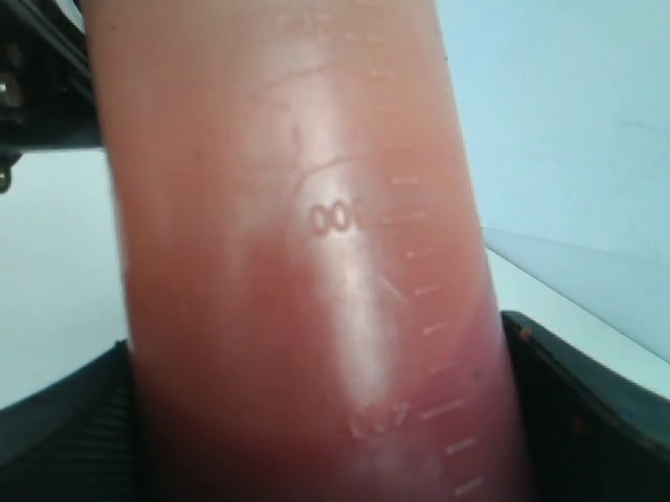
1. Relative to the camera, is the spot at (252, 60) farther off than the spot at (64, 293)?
nope
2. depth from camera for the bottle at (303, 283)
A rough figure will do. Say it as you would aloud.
eight centimetres
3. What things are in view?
A reddish translucent container with raised markings, dark gripper parts, and a pale background.
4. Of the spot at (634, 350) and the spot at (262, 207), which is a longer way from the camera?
the spot at (634, 350)
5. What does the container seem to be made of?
Translucent plastic
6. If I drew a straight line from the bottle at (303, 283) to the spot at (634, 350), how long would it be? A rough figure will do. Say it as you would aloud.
thirty-eight centimetres
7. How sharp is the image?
Somewhat soft and blurry
